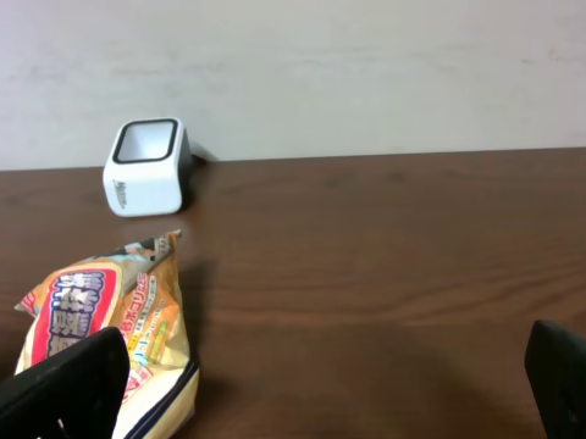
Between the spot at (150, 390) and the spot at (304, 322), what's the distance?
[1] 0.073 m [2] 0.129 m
2
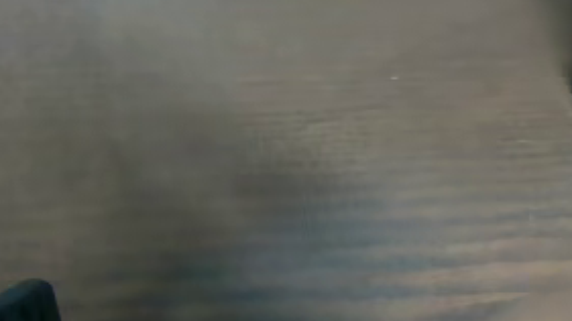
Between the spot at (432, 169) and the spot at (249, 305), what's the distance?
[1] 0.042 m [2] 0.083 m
2
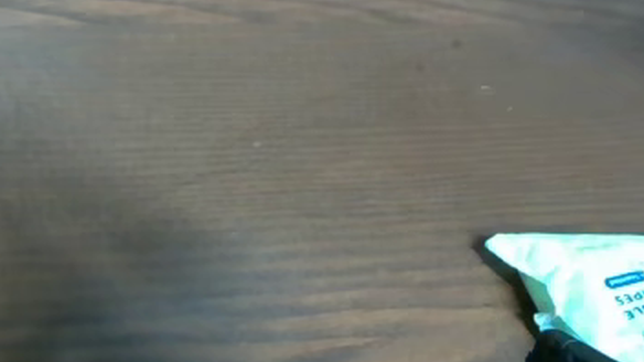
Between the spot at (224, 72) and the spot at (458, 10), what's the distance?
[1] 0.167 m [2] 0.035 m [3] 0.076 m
1
